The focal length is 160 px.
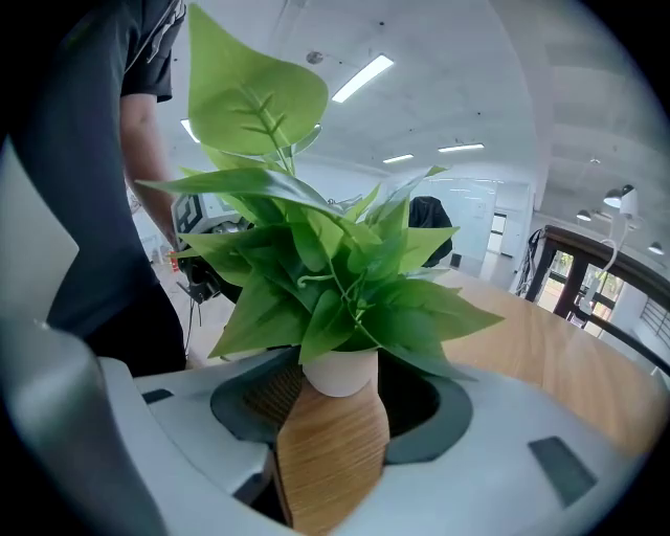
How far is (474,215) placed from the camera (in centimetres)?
349.5

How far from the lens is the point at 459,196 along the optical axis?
370.0 cm

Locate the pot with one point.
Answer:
(341, 373)

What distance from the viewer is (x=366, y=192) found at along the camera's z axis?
210.28 inches

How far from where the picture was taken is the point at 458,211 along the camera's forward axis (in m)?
3.831
